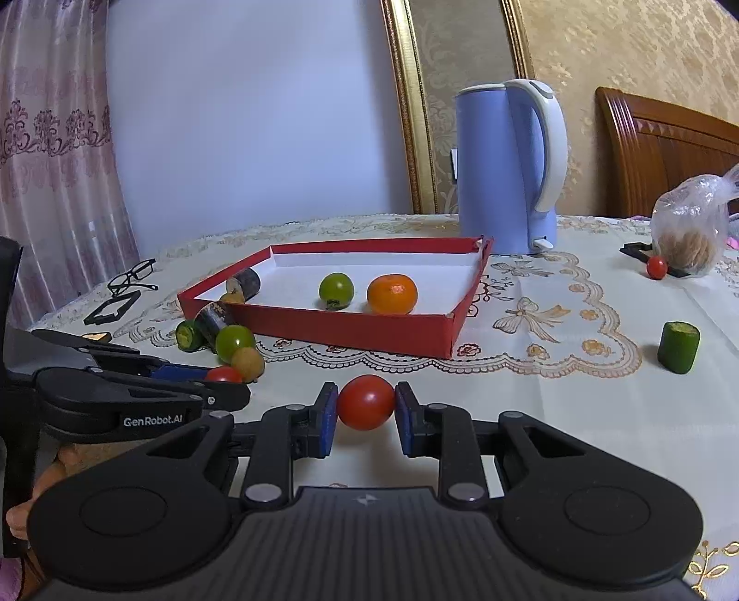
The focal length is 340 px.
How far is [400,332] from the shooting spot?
0.245 metres

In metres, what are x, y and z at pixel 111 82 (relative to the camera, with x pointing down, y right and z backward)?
(-1.028, -1.155, -0.984)

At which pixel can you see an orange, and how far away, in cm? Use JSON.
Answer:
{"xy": [391, 294], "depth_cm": 29.6}

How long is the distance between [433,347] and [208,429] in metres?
0.183

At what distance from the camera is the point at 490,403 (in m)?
0.191

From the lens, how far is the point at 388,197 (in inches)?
42.50

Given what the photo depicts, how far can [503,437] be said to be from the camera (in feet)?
0.267

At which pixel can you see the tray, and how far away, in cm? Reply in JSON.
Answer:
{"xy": [351, 331], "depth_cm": 26.4}

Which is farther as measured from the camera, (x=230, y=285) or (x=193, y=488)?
(x=230, y=285)

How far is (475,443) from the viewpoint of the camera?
0.244 feet

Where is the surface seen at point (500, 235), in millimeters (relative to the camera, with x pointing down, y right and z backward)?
(-96, 178, -424)

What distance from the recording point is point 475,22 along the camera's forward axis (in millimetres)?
712

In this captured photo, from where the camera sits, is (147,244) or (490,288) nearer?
(490,288)

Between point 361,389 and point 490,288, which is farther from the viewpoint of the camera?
point 490,288

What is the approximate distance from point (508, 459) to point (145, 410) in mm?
142

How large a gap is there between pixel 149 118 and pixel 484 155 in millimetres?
1365

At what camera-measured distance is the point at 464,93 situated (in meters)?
0.389

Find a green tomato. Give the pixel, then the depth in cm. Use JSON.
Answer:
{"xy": [336, 289], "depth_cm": 32.7}

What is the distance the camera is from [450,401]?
0.657 feet

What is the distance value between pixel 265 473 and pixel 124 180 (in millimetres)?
1653
